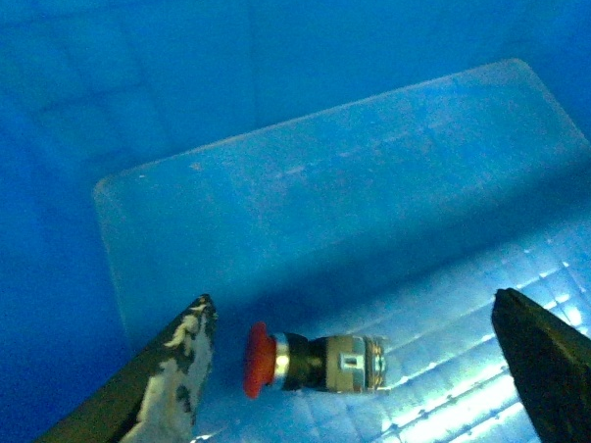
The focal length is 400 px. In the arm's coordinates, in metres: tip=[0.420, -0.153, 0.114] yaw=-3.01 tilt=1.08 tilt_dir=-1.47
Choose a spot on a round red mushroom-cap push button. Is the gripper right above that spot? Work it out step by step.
Round red mushroom-cap push button: pixel (260, 357)
Spot straight below the gripper: (328, 394)
Error right in the image: about -0.035 m
Error up in the image: about 0.014 m
Image right, in the arm's axes = (cos(yaw), sin(yaw)) = (cos(-3.01), sin(-3.01)) = (-0.991, -0.131)
Image up, in the arm's axes = (-sin(yaw), cos(yaw)) = (0.131, -0.991)
Move = error right * image right + error up * image up = -0.035 * (-0.991, -0.131) + 0.014 * (0.131, -0.991) = (0.037, -0.009) m
Goal = tip + move = (0.420, -0.153) + (0.037, -0.009) = (0.457, -0.162) m
Distance to move = sqrt(0.037^2 + (-0.009)^2) = 0.038 m
Lined up (within 0.02 m)? 0.038 >= 0.02, so no
